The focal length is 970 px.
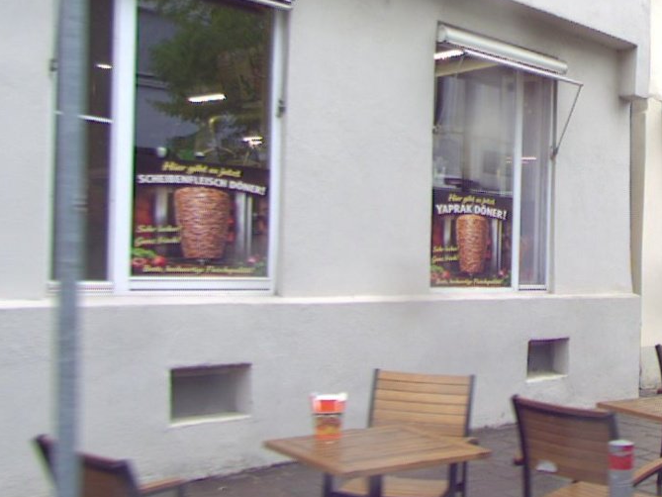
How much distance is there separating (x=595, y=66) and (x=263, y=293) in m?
4.25

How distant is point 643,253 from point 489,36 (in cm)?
347

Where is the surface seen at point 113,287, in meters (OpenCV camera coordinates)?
(-1.25, 0.23, 6.08)

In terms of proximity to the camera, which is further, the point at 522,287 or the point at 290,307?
the point at 522,287

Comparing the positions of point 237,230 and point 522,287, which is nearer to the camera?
point 237,230

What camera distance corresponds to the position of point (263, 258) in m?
6.75

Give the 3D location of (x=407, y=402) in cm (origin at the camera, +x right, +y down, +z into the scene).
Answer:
(36, 69, 454)

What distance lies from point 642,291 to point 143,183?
235 inches

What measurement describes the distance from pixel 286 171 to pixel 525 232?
267 centimetres

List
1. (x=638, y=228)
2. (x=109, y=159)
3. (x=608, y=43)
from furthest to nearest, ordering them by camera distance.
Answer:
(x=638, y=228) → (x=608, y=43) → (x=109, y=159)

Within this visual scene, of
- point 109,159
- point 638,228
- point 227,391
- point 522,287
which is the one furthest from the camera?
point 638,228

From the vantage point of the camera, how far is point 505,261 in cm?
831

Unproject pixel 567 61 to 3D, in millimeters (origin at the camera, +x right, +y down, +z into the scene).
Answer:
(2144, -1642, 8693)

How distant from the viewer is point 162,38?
2810 millimetres

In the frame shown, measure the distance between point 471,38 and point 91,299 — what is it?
3602mm

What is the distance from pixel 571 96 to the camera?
8754 mm

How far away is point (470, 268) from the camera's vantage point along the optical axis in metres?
8.09

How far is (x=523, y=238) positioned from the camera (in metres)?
8.62

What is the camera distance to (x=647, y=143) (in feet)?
33.1

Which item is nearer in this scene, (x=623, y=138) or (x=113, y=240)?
(x=113, y=240)

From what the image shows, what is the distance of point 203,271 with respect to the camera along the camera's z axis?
254 inches

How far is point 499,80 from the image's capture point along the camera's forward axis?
8857mm

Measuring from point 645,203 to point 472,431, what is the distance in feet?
12.4
